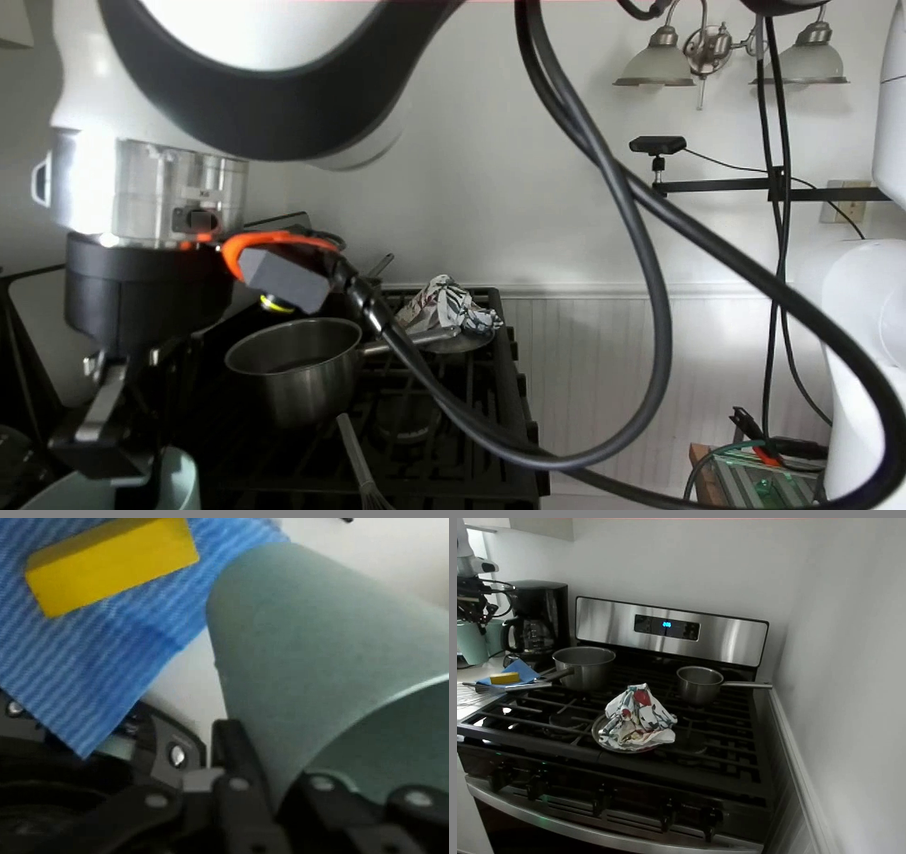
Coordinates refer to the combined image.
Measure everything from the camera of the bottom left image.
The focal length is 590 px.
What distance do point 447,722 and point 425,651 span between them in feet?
0.218

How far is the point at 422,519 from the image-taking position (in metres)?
0.327

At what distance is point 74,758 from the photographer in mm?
332

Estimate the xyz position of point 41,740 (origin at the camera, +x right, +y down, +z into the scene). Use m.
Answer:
(-0.104, 0.031, 0.323)

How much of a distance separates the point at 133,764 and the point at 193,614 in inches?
3.71

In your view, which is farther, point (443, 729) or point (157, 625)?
point (157, 625)

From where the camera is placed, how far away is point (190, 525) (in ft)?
0.991

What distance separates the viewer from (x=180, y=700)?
1.203ft

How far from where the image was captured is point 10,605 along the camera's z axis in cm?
30.8

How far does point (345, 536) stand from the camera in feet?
1.069

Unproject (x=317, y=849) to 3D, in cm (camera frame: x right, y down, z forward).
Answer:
(1.8, 3.2, 11.9)

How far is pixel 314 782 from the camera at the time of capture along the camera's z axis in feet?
0.434

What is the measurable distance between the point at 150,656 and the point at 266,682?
0.581ft

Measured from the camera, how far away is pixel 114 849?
0.336 ft

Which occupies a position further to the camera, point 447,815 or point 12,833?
point 12,833

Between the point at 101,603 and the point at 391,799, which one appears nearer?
the point at 391,799

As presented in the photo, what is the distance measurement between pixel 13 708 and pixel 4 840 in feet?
0.241

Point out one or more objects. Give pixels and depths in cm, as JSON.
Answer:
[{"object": "blue cloth", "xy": [97, 658], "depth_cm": 32.4}, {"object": "blue cup", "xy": [345, 642], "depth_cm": 15.1}]
